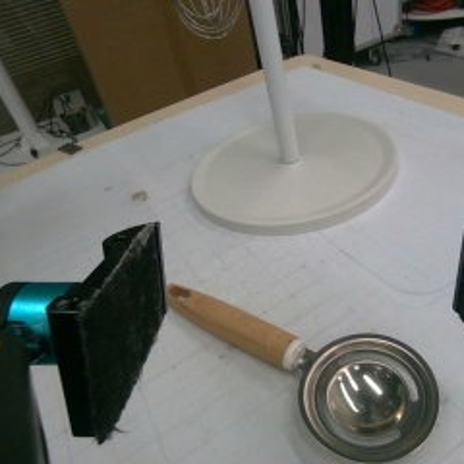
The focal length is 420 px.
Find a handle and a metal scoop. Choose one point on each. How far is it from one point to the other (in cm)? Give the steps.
Handle: pixel (261, 339), depth ~ 25.1 cm
Metal scoop: pixel (368, 391), depth ~ 22.2 cm
Gap across the image ~ 6.0 cm
Depth gap = 25.1 - 22.2 = 2.9 cm
Distance = sqrt(gap across the image**2 + depth gap**2) = sqrt(6.0**2 + 2.9**2) = 6.7 cm
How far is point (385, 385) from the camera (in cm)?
22.3
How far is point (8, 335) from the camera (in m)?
0.064
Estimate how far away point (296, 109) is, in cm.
55.2
